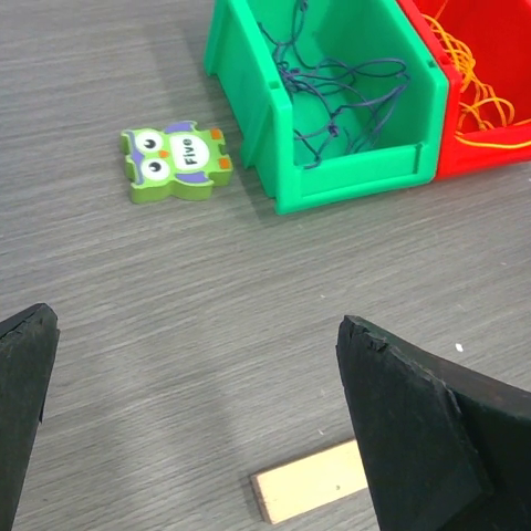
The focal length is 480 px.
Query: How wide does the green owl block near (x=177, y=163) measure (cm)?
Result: 6.9 cm
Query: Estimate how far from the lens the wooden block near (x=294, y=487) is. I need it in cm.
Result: 24.8 cm
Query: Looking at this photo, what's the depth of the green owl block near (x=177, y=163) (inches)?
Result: 12.5 in
